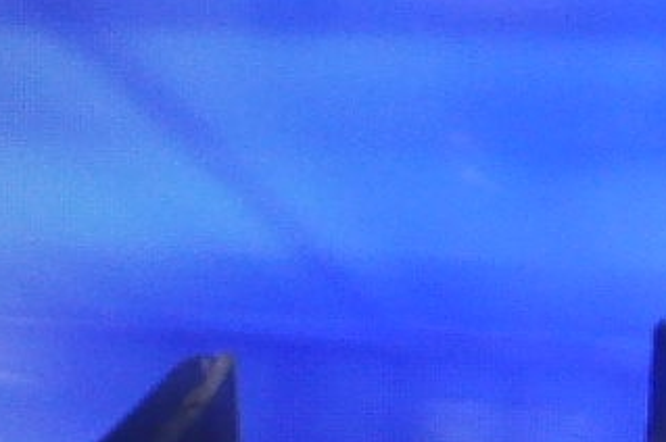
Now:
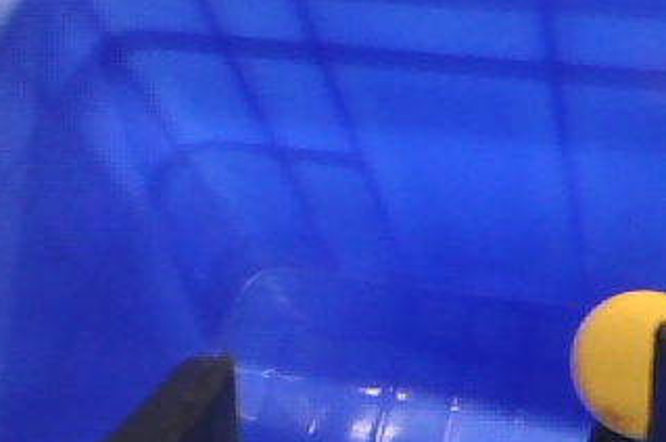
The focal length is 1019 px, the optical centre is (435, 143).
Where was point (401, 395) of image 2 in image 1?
out of view
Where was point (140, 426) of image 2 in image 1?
on the gripper
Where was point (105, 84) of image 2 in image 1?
out of view
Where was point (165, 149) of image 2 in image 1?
out of view
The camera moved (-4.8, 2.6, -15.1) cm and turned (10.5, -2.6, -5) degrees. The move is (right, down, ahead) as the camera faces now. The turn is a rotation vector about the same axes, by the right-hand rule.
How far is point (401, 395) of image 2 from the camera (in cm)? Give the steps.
In image 1: out of view, so can't triangulate
Depth by eye ≈ 33.9 cm
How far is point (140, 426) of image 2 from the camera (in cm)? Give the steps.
In image 1: it moves with the camera, so can't triangulate
Depth by eye ≈ 9.5 cm
